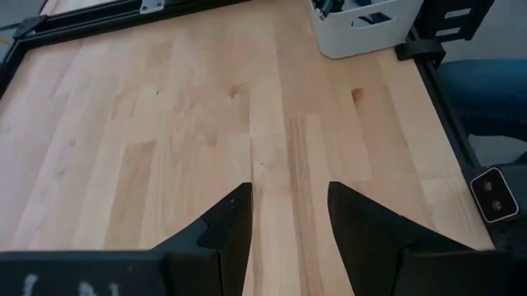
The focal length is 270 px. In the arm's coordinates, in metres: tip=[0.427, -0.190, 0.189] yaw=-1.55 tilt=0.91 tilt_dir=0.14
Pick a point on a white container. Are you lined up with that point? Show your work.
White container: at (348, 37)
Spot straight below the gripper: (305, 265)
Error right in the picture ≈ 0.081 m
Error up in the picture ≈ 0.271 m
Picture right, in the arm's axes = (cos(yaw), sin(yaw)) = (cos(-1.55), sin(-1.55)) = (0.021, -1.000)
Picture up, in the arm's axes = (-sin(yaw), cos(yaw)) = (1.000, 0.021)
Move = error right × picture right + error up × picture up = 0.081 × (0.021, -1.000) + 0.271 × (1.000, 0.021) = (0.273, -0.075) m
New position = tip + move = (0.427, -0.190) + (0.273, -0.075) = (0.700, -0.265) m
Length of the move = √(0.273² + (-0.075)²) = 0.283 m
Lined up (within 0.02 m)? 0.283 ≥ 0.02, so no
